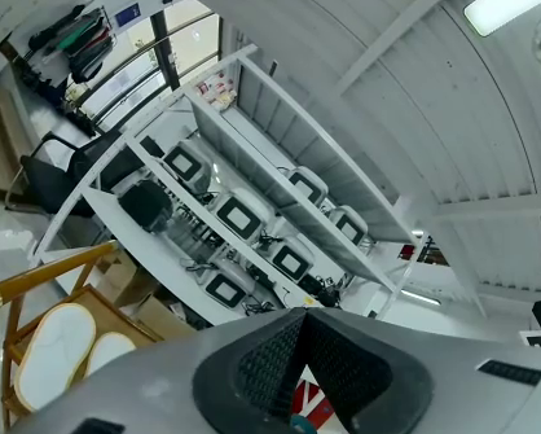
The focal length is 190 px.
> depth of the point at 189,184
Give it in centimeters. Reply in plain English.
Somewhere near 117cm.
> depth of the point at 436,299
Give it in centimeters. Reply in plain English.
Somewhere near 335cm.
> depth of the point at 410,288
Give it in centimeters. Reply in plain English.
Somewhere near 428cm.
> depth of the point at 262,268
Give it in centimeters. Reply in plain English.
Somewhere near 102cm.
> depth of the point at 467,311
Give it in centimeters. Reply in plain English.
Somewhere near 274cm.
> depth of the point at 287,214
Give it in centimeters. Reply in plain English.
Somewhere near 160cm.
